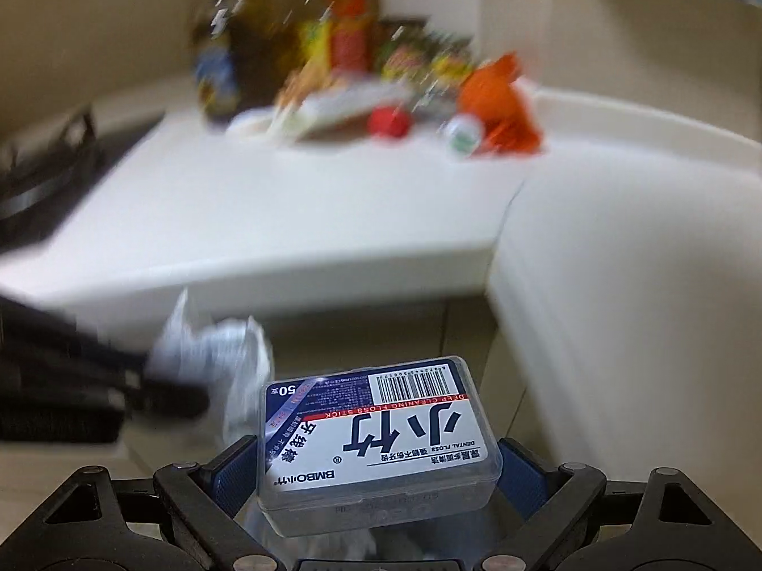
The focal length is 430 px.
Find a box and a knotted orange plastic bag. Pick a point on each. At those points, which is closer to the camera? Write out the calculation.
Box: pixel (372, 447), depth ≈ 12.6 cm
Knotted orange plastic bag: pixel (488, 96), depth ≈ 33.5 cm
Comparison: 12.6 < 33.5
Closer: box
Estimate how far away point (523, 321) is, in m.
0.228
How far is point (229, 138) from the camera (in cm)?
42.8
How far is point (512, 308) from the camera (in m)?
0.242
